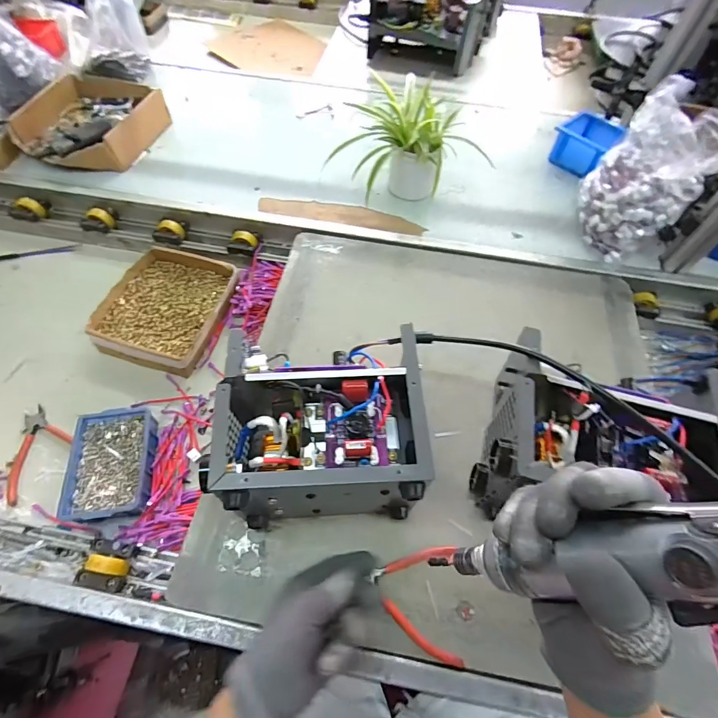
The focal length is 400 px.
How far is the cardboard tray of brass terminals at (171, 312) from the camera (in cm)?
69.4
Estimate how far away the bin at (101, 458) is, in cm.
55.8
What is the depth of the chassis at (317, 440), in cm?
46.3
